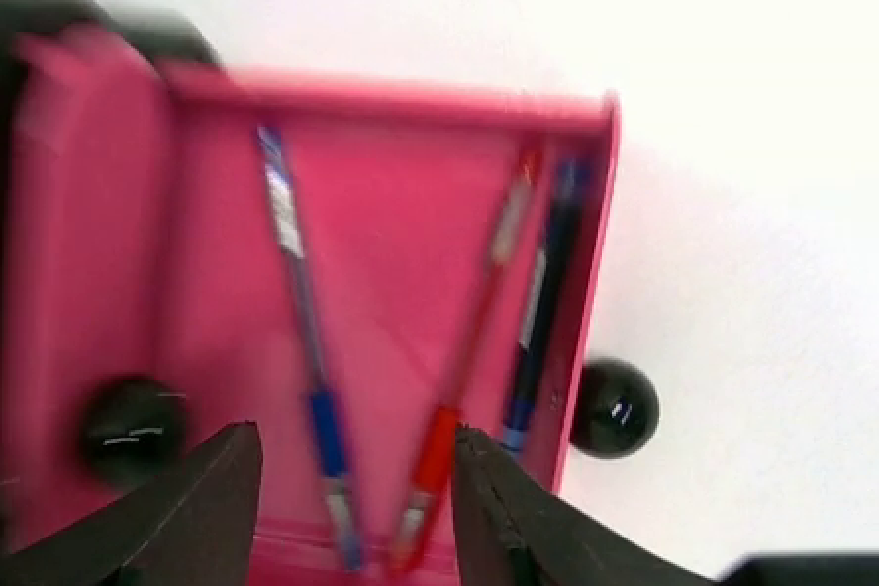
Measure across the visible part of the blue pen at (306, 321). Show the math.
True size ≈ 15.5 cm
Opposite edges: (270, 127), (353, 571)
Apparent size = √((353 - 270)² + (571 - 127)²) = 452 px
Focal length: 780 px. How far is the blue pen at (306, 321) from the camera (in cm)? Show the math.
Distance from the camera = focal length × true size / apparent size = 780 × 15.5 / 452 = 26.7 cm
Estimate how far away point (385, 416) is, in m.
0.267
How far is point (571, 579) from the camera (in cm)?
7.5
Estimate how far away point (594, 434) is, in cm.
22.8
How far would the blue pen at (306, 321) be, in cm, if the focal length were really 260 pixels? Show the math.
Distance from the camera = focal length × true size / apparent size = 260 × 15.5 / 452 = 8.9 cm
